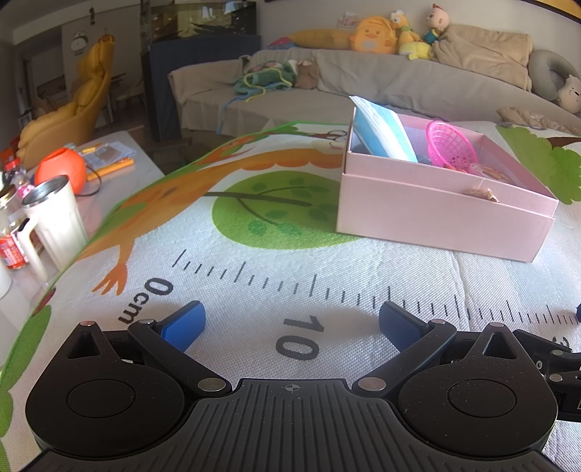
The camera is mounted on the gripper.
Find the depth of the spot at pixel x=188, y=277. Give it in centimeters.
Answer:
17.6
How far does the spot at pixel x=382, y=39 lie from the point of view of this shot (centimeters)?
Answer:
111.6
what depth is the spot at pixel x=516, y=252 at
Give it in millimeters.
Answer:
175
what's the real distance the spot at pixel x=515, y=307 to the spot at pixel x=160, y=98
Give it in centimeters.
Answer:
220.4
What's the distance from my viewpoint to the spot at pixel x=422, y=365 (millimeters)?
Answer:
65
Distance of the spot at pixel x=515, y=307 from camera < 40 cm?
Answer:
yes
